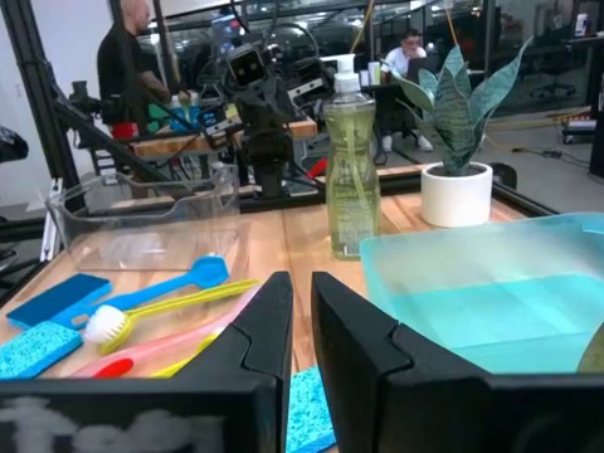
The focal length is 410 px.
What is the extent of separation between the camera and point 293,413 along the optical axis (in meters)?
0.292

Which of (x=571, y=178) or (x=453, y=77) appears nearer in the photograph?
(x=453, y=77)

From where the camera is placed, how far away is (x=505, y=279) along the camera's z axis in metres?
0.456

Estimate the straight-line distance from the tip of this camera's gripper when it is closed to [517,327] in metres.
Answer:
0.344

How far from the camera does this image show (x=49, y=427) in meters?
0.032

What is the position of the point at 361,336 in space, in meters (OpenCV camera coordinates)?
(0.010, 0.019, 0.071)

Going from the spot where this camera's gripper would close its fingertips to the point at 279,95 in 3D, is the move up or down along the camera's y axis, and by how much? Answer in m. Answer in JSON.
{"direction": "up", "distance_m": 0.195}

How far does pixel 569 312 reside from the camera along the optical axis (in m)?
0.398

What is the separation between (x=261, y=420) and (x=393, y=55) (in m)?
4.659

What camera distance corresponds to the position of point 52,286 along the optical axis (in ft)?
1.758

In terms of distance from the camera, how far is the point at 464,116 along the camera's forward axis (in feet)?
1.780

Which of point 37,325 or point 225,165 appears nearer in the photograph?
point 37,325

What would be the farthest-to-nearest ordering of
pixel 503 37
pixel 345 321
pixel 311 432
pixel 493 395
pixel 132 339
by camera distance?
1. pixel 503 37
2. pixel 132 339
3. pixel 311 432
4. pixel 345 321
5. pixel 493 395

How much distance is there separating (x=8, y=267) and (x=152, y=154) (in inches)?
53.63

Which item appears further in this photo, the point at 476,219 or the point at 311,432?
the point at 476,219

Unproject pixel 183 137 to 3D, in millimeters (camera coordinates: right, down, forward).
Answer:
(-535, -398, 1799)

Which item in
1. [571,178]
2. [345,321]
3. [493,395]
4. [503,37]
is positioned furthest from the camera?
[503,37]

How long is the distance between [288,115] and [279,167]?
177 mm

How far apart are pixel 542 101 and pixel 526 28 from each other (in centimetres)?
91.7

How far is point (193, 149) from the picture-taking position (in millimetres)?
1718

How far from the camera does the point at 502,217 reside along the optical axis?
2.051ft

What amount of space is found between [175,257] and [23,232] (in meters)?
0.404

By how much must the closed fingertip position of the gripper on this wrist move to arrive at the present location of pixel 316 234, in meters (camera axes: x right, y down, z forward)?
(0.019, -0.006, 0.522)

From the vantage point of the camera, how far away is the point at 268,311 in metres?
0.080

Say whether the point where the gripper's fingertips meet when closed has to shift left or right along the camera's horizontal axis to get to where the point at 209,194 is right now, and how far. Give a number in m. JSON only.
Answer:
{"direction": "left", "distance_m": 0.125}

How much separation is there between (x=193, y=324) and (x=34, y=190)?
12.220 ft

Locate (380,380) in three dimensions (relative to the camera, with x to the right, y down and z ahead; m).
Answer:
(0.011, 0.022, 0.060)
